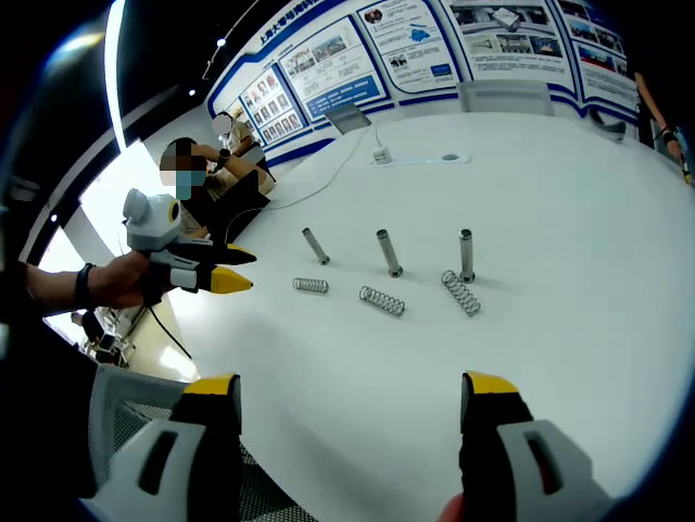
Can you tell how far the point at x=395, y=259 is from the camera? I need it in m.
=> Roughly 0.240 m.
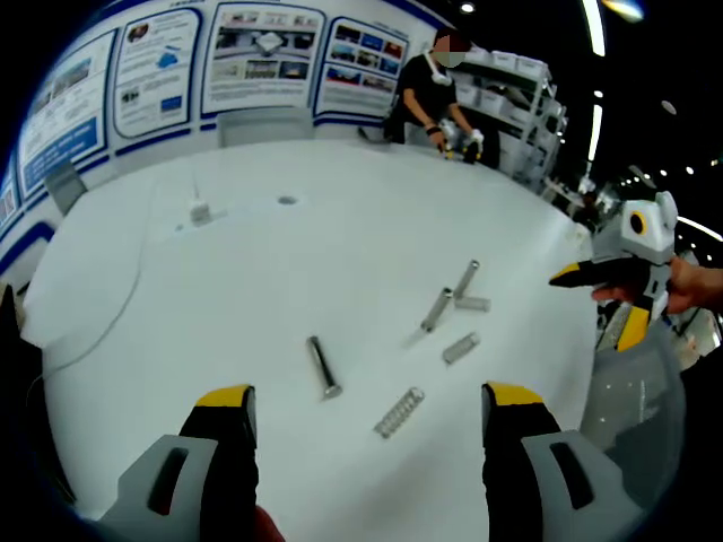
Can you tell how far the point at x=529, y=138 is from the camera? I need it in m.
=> Roughly 2.016 m.
